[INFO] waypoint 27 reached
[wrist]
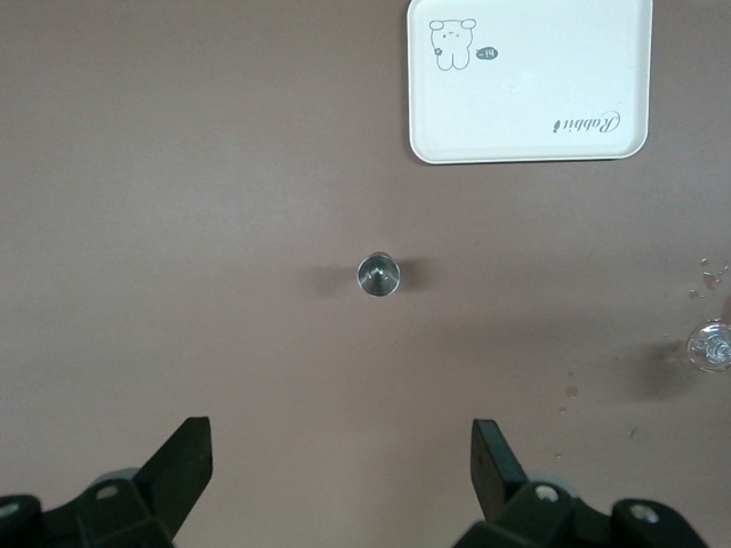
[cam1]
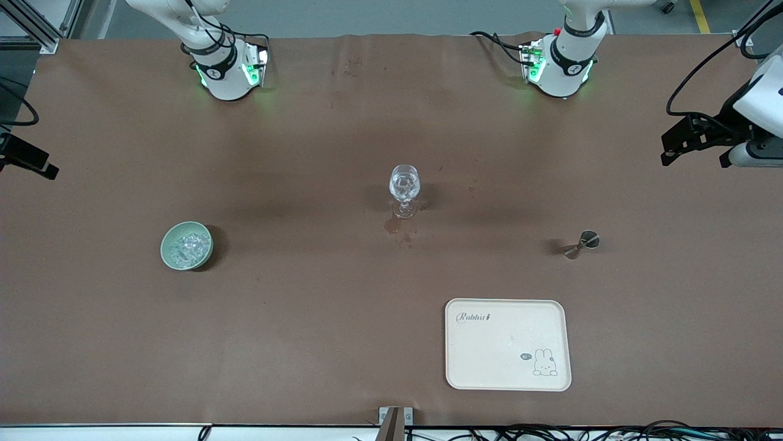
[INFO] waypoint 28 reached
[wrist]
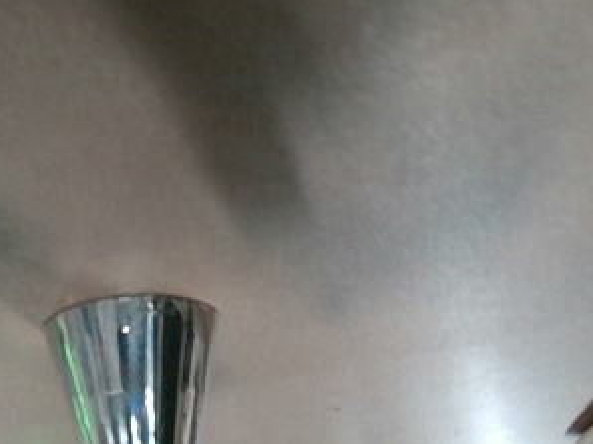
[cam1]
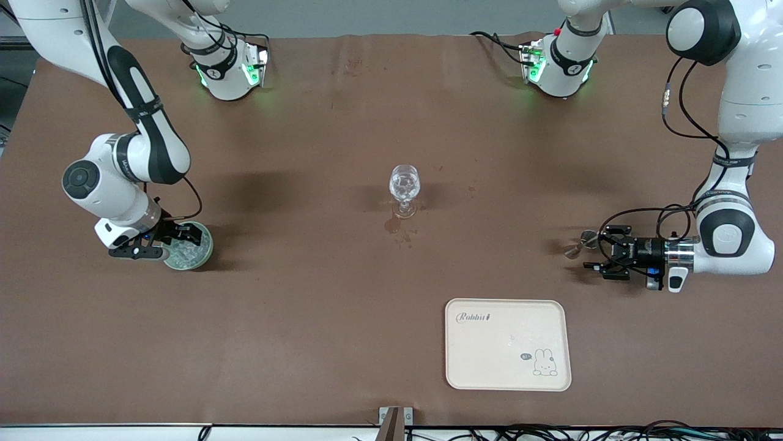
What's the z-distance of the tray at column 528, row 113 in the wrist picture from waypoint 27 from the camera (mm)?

582

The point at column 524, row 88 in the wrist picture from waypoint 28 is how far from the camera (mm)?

111

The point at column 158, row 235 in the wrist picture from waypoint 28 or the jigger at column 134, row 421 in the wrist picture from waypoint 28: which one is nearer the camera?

point at column 158, row 235 in the wrist picture from waypoint 28

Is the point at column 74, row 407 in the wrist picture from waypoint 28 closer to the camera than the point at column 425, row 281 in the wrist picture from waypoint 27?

yep

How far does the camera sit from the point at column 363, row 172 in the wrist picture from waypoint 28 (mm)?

127

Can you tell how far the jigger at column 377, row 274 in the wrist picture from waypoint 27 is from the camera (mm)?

598

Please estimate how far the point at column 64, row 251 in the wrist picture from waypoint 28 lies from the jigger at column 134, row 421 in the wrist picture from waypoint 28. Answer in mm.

47

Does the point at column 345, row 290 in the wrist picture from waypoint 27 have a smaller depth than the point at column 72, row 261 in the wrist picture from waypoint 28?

nope

